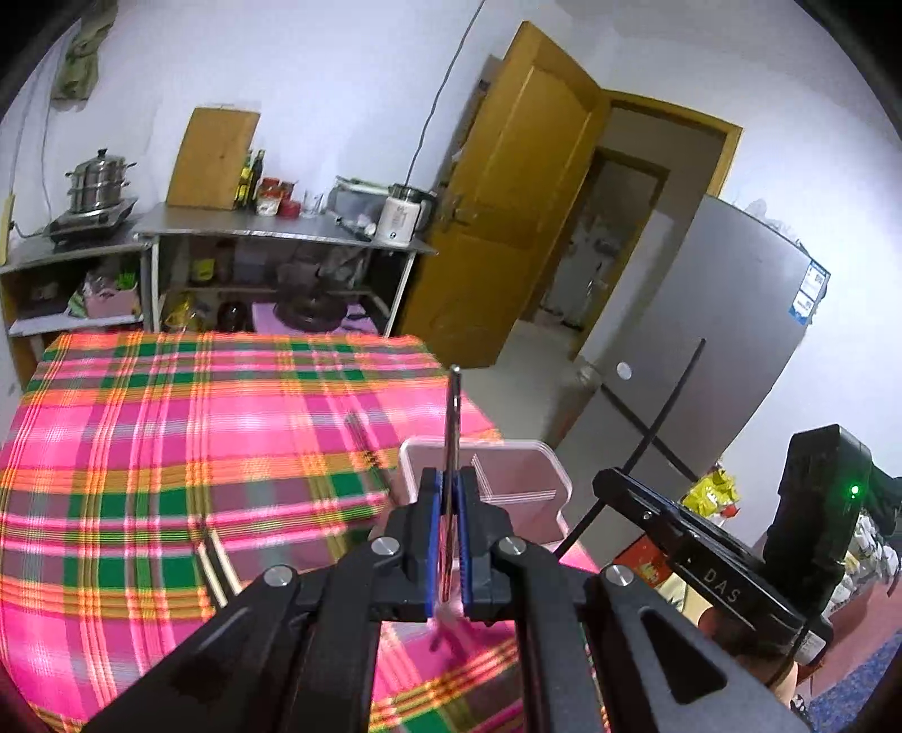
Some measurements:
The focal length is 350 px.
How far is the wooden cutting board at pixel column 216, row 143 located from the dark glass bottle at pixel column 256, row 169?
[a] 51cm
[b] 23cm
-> [b]
